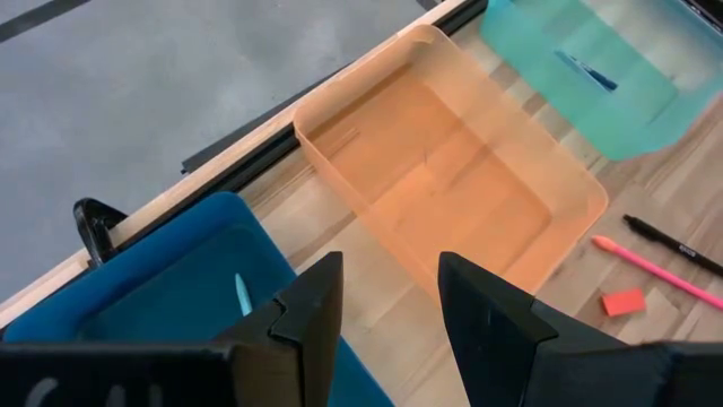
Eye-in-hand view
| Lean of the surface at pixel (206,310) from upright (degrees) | 90 deg |
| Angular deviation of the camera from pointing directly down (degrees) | 18 deg |
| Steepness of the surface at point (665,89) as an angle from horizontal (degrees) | 0 deg |
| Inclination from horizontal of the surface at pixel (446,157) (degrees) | 0 deg |
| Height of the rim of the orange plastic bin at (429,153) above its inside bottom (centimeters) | 5.8 cm |
